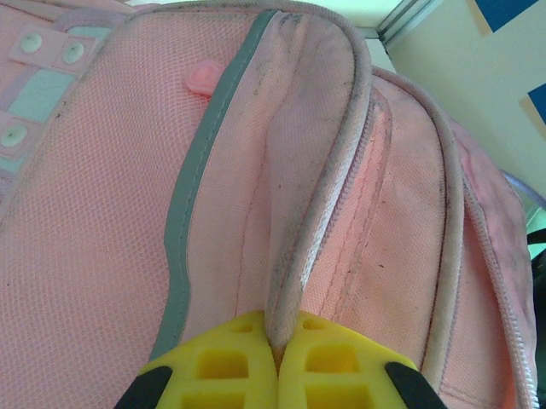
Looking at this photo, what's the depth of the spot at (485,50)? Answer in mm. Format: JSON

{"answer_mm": 539}

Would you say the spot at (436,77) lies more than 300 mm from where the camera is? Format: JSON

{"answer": true}

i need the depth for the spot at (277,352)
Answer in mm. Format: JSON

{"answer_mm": 69}

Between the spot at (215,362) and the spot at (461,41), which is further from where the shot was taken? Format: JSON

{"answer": "spot at (461,41)"}

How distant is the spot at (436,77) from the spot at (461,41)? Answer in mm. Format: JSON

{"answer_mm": 66}

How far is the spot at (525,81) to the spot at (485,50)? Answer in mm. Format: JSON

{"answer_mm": 80}

